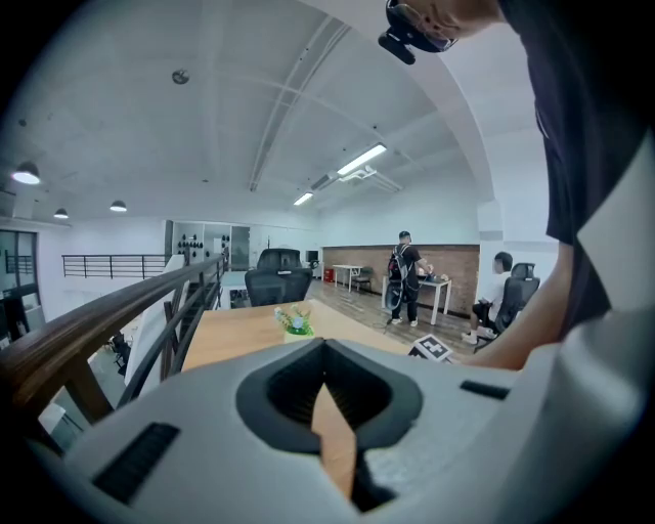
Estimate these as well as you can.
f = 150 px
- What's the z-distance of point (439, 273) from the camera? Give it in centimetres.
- 278.4 cm
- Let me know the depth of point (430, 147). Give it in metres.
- 2.253 m
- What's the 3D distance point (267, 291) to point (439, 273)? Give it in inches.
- 127.9 in
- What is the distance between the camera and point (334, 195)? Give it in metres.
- 4.989 m
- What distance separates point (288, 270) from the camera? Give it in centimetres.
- 106.2 cm
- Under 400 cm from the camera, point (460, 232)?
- Yes
